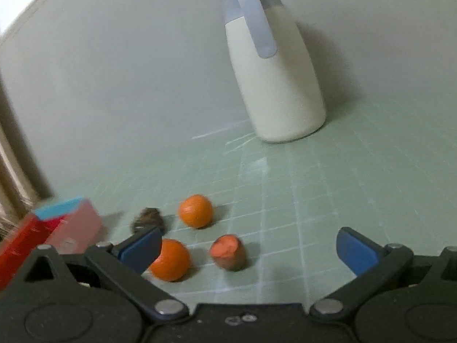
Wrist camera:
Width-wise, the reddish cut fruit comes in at three centimetres.
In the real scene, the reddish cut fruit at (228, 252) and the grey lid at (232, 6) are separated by thirty-four centimetres, point to point.
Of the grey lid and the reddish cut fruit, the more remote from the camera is the grey lid.
